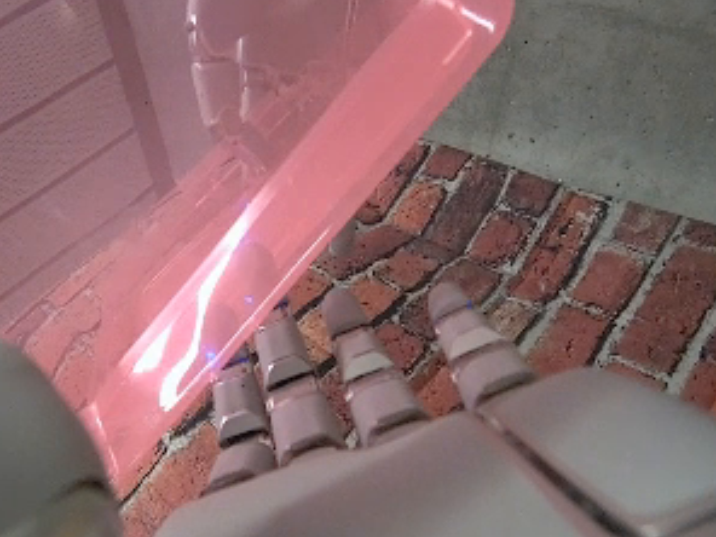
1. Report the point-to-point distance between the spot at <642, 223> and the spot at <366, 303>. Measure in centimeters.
37.7 cm
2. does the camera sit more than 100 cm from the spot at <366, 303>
No
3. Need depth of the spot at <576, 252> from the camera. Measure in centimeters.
78.0 cm
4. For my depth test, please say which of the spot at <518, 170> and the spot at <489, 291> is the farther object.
The spot at <518, 170>
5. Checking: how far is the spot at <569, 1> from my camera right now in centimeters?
79.1 cm
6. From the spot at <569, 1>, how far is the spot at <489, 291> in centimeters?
35.3 cm
